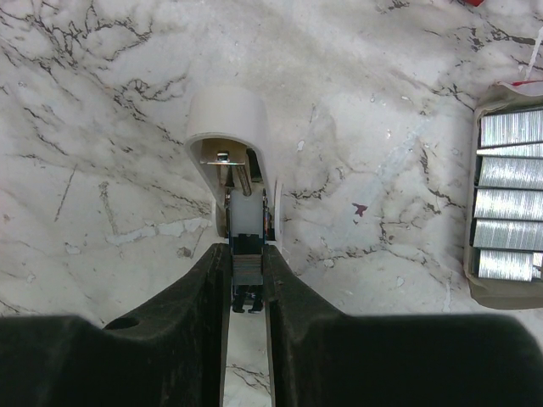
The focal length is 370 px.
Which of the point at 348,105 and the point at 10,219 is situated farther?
the point at 10,219

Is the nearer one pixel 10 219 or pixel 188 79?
pixel 188 79

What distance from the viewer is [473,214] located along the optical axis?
0.509 feet

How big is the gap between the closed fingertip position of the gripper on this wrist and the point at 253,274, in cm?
1.2

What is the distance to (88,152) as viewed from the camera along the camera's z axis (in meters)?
0.171

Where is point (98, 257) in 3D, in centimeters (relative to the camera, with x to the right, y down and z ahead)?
(-8.7, 2.7, 18.1)

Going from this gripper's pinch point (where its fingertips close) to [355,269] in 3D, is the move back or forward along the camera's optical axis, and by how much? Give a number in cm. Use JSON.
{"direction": "forward", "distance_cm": 2.1}

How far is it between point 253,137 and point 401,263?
104 mm

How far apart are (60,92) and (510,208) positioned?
20.3 centimetres

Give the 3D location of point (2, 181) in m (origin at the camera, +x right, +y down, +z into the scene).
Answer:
(-0.134, -0.011, 0.178)

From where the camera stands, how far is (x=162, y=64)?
0.161 m

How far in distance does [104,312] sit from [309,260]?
0.109 m

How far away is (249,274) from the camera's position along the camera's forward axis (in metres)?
0.154

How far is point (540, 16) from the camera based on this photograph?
5.70 inches

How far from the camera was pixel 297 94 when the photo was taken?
0.158 meters

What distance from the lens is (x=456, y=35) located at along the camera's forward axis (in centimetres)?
14.9

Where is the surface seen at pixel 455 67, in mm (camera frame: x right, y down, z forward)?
(74, -55, 151)

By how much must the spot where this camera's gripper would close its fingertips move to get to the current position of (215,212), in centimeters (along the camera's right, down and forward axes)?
(-1.5, -1.6, 1.5)

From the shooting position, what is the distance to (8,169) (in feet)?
0.579

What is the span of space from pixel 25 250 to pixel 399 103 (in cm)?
19.4

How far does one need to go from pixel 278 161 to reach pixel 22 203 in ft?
0.428

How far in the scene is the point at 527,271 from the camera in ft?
0.505

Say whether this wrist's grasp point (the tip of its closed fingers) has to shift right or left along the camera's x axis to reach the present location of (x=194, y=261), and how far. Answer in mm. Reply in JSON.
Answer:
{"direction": "left", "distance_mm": 27}

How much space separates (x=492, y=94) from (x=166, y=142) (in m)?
0.136
